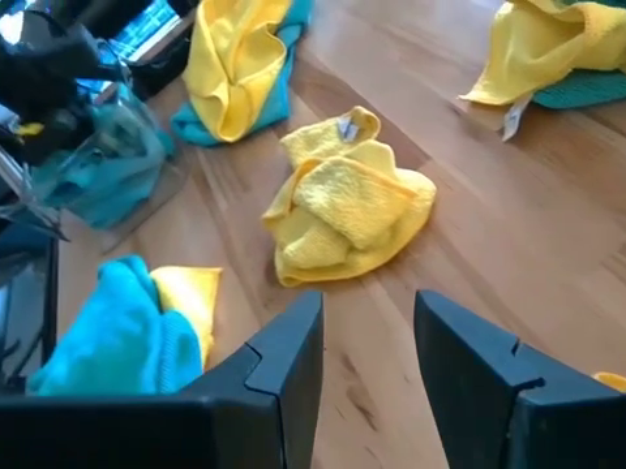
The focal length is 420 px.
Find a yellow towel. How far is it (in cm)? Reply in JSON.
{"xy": [346, 215], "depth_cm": 28.3}
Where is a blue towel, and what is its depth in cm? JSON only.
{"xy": [189, 129], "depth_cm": 50.3}
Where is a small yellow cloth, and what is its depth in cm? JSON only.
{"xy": [187, 284], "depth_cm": 35.6}
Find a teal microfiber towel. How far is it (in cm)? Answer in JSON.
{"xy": [128, 353], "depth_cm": 29.9}
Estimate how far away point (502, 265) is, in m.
0.256
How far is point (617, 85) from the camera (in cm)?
26.4
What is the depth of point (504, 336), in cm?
7.7
